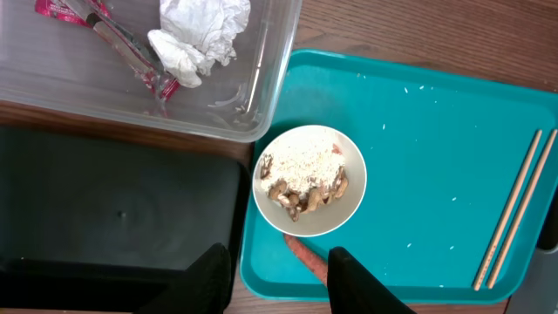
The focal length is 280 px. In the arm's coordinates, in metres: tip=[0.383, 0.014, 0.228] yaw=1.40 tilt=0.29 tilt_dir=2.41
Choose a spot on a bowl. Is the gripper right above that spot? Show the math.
Bowl: pixel (320, 221)
Going straight down, the gripper lands at: (247, 145)
Error right in the picture ≈ 0.079 m
Error up in the picture ≈ -0.082 m
Picture right, in the arm's axes = (cos(yaw), sin(yaw)) = (cos(1.40), sin(1.40)) = (0.170, 0.985)
Picture up, in the arm's axes = (-sin(yaw), cos(yaw)) = (-0.985, 0.170)
Move = error right × picture right + error up × picture up = 0.079 × (0.170, 0.985) + (-0.082) × (-0.985, 0.170) = (0.094, 0.064) m
New position = tip + move = (0.383, 0.014) + (0.094, 0.064) = (0.477, 0.078) m
Length of the move = √(0.094² + 0.064²) = 0.114 m
Lined up (within 0.02 m)? 0.114 ≥ 0.02, so no
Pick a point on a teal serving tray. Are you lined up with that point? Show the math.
Teal serving tray: pixel (440, 126)
Going straight down, the gripper lands at: (247, 145)
Error right in the picture ≈ 0.239 m
Error up in the picture ≈ 0.021 m
Picture right, in the arm's axes = (cos(yaw), sin(yaw)) = (cos(1.40), sin(1.40)) = (0.170, 0.985)
Picture up, in the arm's axes = (-sin(yaw), cos(yaw)) = (-0.985, 0.170)
Move = error right × picture right + error up × picture up = 0.239 × (0.170, 0.985) + 0.021 × (-0.985, 0.170) = (0.020, 0.239) m
New position = tip + move = (0.383, 0.014) + (0.020, 0.239) = (0.403, 0.253) m
Length of the move = √(0.020² + 0.239²) = 0.240 m
Lined up (within 0.02 m)? 0.240 ≥ 0.02, so no
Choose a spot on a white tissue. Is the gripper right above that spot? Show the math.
White tissue: pixel (202, 23)
Going straight down, the gripper lands at: (247, 145)
Error right in the picture ≈ -0.040 m
Error up in the picture ≈ 0.118 m
Picture right, in the arm's axes = (cos(yaw), sin(yaw)) = (cos(1.40), sin(1.40)) = (0.170, 0.985)
Picture up, in the arm's axes = (-sin(yaw), cos(yaw)) = (-0.985, 0.170)
Move = error right × picture right + error up × picture up = -0.040 × (0.170, 0.985) + 0.118 × (-0.985, 0.170) = (-0.123, -0.019) m
New position = tip + move = (0.383, 0.014) + (-0.123, -0.019) = (0.260, -0.005) m
Length of the move = √((-0.123)² + (-0.019)²) = 0.124 m
Lined up (within 0.02 m)? 0.124 ≥ 0.02, so no
